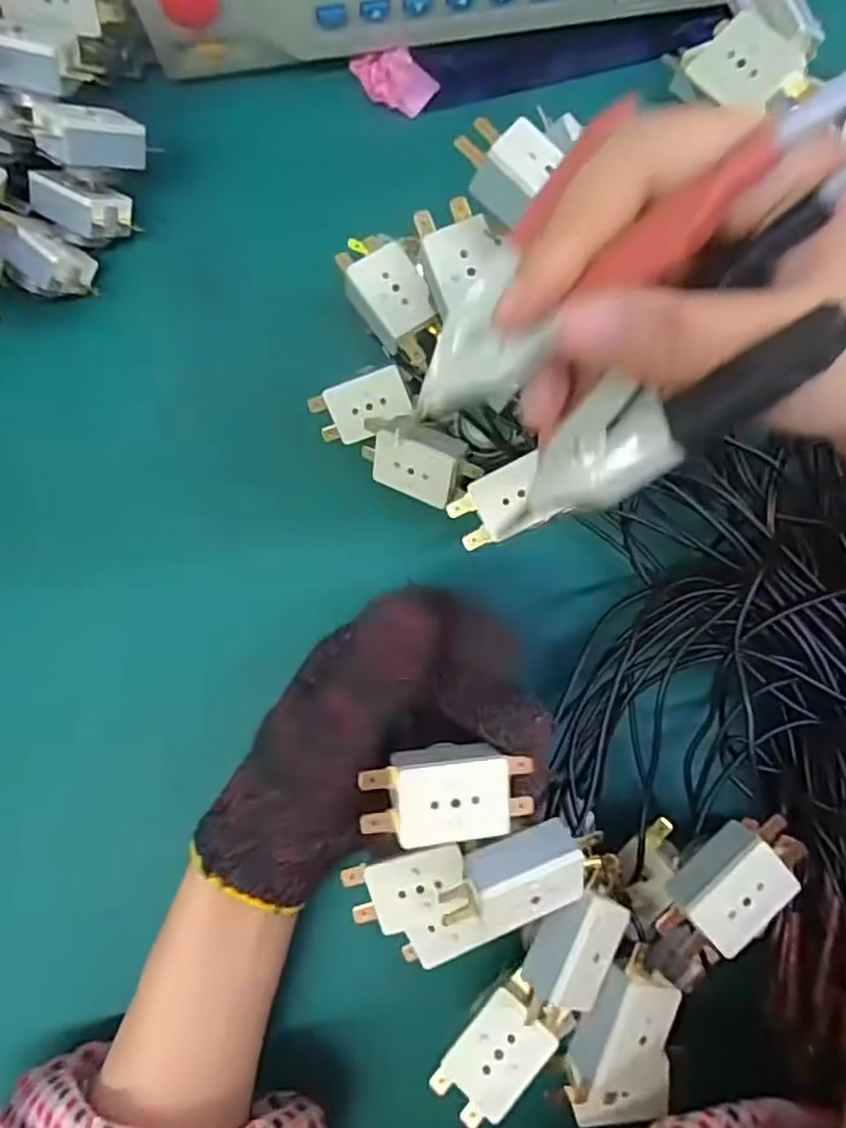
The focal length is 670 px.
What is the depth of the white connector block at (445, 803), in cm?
22.7
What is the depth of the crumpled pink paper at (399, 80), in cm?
33.7
